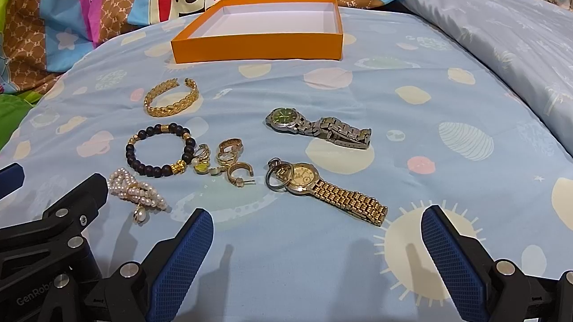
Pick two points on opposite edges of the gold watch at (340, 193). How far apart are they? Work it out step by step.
True span ≈ 8.0 cm
Endpoints: (268, 169), (387, 209)
Span in pixels = √((387 - 268)² + (209 - 169)²) = 126 px
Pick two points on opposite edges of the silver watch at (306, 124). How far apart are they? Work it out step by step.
True span ≈ 8.2 cm
Endpoints: (268, 115), (369, 139)
Span in pixels = √((369 - 268)² + (139 - 115)²) = 104 px
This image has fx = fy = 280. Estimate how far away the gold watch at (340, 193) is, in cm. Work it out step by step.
Depth = focal length · true span / span in pixels = 280 · 8.0 / 126 = 17.8 cm
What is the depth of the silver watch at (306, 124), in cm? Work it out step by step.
Depth = focal length · true span / span in pixels = 280 · 8.2 / 104 = 22.1 cm
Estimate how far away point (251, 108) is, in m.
0.233
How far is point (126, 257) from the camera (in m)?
0.126
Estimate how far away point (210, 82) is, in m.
0.268
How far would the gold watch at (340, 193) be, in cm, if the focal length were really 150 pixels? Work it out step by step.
Depth = focal length · true span / span in pixels = 150 · 8.0 / 126 = 9.5 cm
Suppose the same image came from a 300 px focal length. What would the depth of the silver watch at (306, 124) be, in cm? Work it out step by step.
Depth = focal length · true span / span in pixels = 300 · 8.2 / 104 = 23.7 cm
